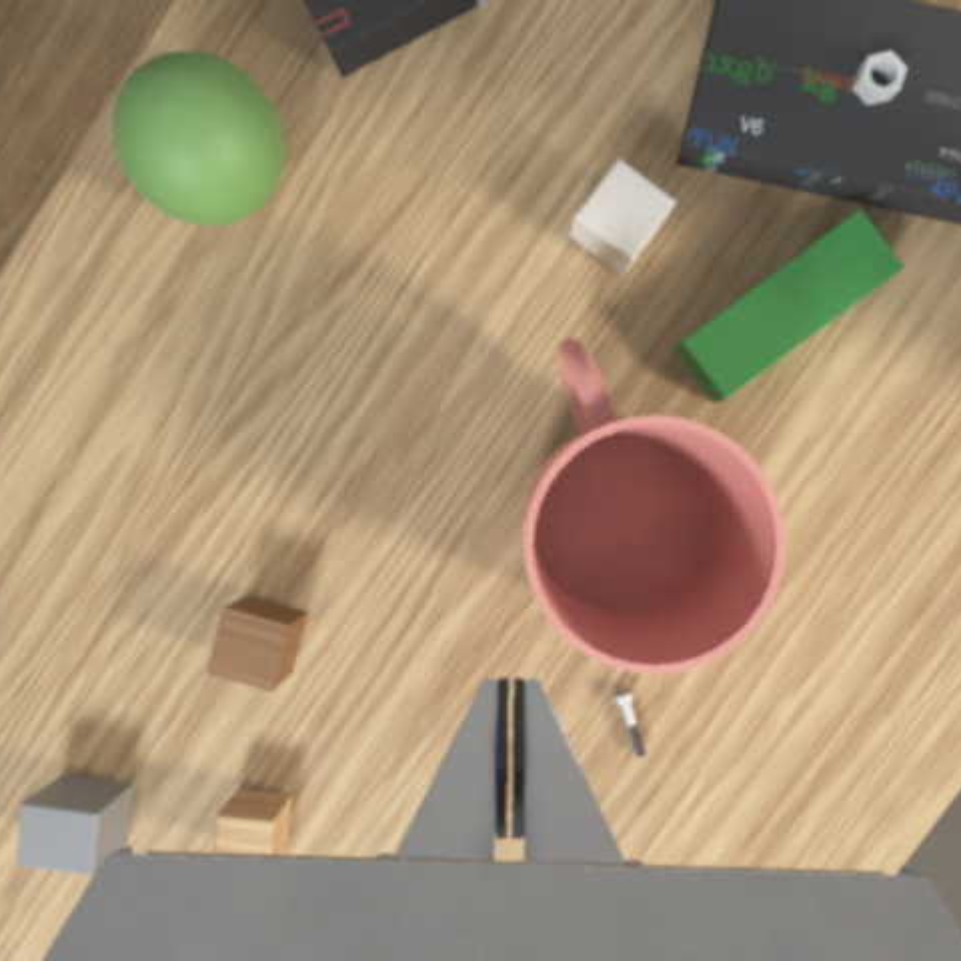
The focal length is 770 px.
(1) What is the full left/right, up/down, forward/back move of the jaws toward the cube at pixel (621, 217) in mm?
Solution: right by 43 / up by 90 / forward by 203
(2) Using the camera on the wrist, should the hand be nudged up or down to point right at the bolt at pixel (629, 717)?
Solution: down
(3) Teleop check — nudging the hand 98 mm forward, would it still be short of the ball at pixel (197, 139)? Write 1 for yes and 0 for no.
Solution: 1
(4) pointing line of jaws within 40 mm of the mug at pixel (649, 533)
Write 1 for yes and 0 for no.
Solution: 0
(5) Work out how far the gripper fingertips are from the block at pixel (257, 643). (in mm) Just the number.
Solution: 199
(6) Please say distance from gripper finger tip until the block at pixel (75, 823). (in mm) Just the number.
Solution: 273
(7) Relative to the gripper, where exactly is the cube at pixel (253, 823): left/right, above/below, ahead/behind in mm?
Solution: left by 112 / down by 159 / forward by 123
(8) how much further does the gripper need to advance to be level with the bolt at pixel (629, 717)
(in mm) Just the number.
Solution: 153
